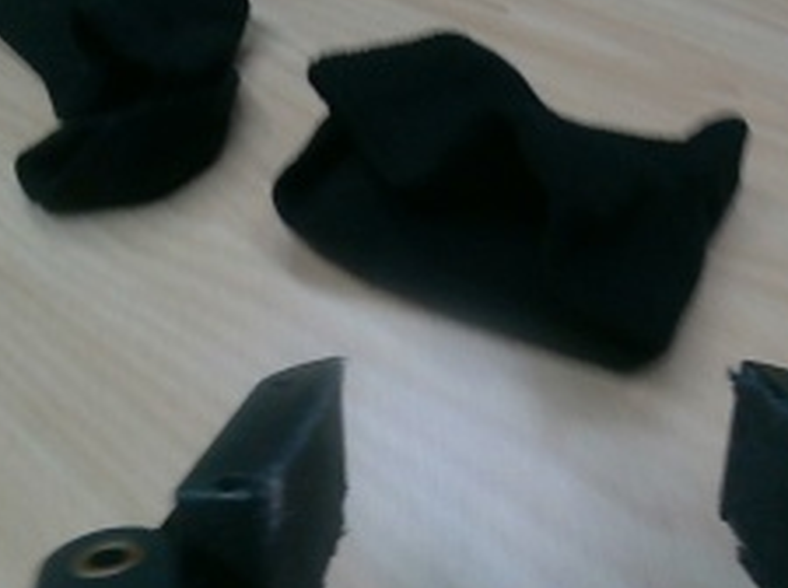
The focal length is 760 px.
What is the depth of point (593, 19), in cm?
29.3
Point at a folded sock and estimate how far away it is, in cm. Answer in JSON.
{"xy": [516, 211], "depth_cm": 19.4}
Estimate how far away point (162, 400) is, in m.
0.186
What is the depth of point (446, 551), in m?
0.160
